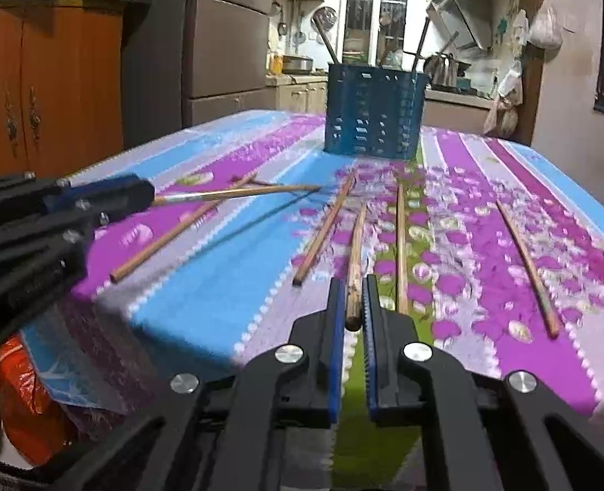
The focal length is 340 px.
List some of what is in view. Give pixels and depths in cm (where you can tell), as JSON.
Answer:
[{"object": "chopstick", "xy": [242, 192]}, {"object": "floral tablecloth", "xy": [220, 284], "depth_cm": 22.3}, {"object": "basket", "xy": [377, 113], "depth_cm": 45.2}]

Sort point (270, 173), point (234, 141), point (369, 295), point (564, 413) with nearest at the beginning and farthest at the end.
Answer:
point (564, 413), point (369, 295), point (270, 173), point (234, 141)

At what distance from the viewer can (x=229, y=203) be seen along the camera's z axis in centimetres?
33.7

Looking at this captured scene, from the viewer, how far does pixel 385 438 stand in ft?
0.499

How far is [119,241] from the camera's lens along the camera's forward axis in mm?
266

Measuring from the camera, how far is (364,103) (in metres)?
0.452

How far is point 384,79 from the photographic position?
0.424 meters

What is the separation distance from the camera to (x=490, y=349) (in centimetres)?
16.5

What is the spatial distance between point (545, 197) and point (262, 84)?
4.313 feet

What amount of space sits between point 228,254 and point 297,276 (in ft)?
0.200

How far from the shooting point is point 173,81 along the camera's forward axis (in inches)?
37.74

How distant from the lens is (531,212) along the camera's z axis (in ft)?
1.085

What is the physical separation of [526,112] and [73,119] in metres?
1.876

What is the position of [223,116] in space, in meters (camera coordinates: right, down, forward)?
(-0.303, -0.463, 1.157)

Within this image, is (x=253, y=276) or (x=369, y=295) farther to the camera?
(x=253, y=276)

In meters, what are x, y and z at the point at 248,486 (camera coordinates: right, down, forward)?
(-0.011, 0.041, 0.046)

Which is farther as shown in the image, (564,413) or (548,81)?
(548,81)

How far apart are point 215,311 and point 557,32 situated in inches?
69.51
